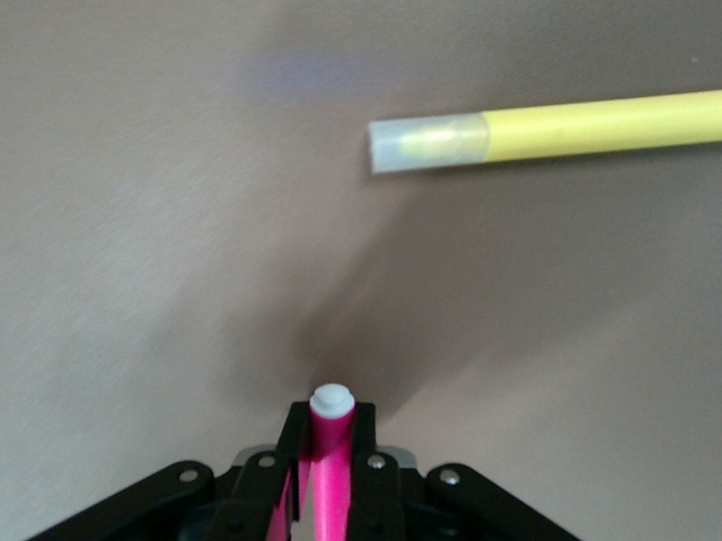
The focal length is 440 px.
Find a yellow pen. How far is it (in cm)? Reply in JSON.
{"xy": [678, 118], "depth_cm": 13.6}
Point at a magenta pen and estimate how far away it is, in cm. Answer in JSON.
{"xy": [332, 402], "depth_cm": 13.8}
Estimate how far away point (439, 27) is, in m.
0.133
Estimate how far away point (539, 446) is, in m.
0.182
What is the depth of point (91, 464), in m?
0.168
